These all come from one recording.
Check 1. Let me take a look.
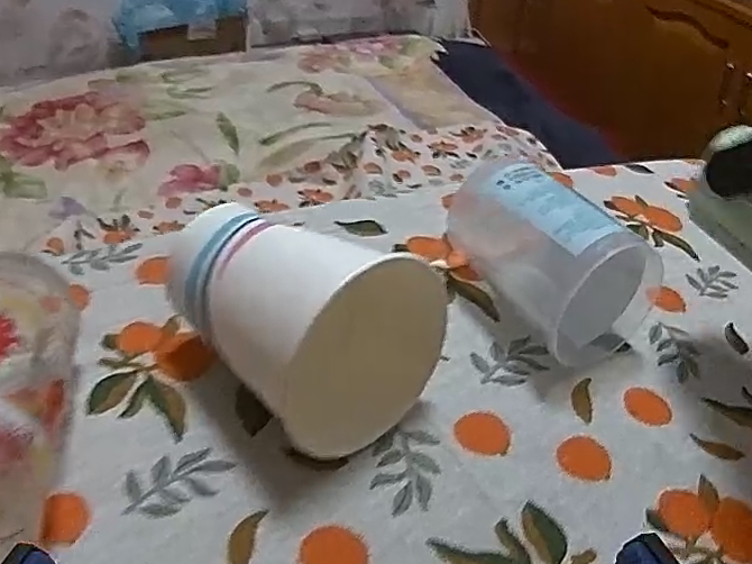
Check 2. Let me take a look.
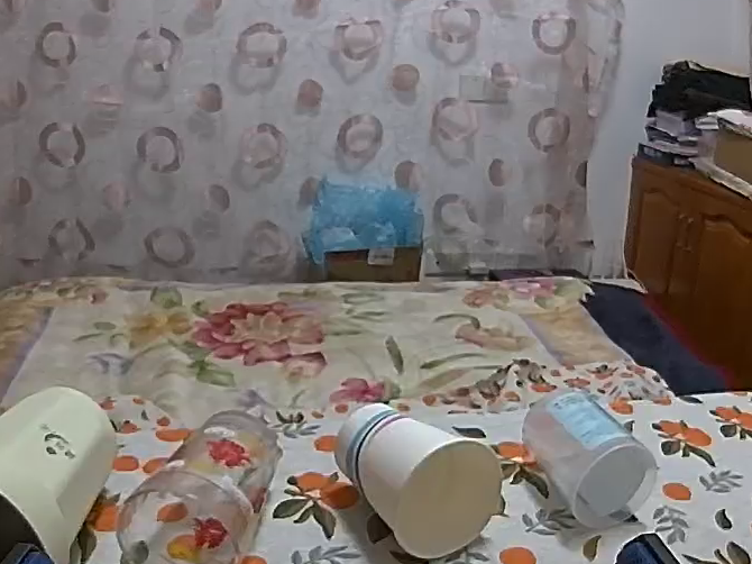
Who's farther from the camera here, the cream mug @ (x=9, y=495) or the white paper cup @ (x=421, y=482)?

Of the cream mug @ (x=9, y=495) and the white paper cup @ (x=421, y=482), the camera is farther from the white paper cup.

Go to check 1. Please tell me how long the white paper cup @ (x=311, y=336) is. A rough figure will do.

Measured along its longest side, the white paper cup @ (x=311, y=336) is about 4 in.

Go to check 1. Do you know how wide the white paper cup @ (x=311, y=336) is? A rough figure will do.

A grasp on the white paper cup @ (x=311, y=336) requires a jaw opening of about 2 in.

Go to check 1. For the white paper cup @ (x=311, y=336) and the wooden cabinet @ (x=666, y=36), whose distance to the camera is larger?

Between the white paper cup @ (x=311, y=336) and the wooden cabinet @ (x=666, y=36), the greater distance from the camera belongs to the wooden cabinet.

